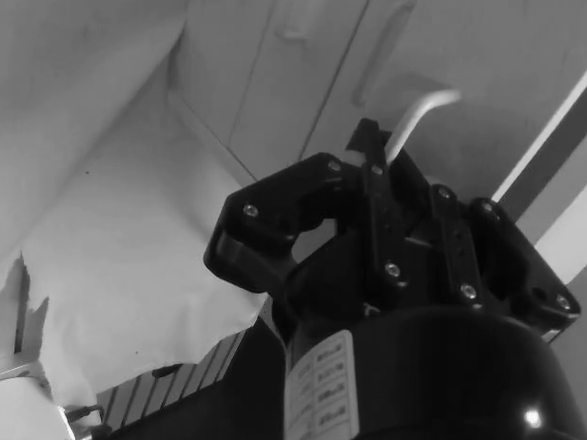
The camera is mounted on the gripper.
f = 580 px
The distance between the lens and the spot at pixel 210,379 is 112.9 cm.
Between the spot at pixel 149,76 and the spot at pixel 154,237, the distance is 24.1 cm.
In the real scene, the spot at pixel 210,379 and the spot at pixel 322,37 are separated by 87.7 cm, point to point.
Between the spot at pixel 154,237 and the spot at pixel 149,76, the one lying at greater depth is the spot at pixel 154,237.
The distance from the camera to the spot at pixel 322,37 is 38.9 cm.
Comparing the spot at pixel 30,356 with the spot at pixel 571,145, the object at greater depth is the spot at pixel 30,356.
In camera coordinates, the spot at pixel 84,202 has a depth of 57.7 cm.
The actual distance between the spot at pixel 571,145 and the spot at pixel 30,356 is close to 63.6 cm.
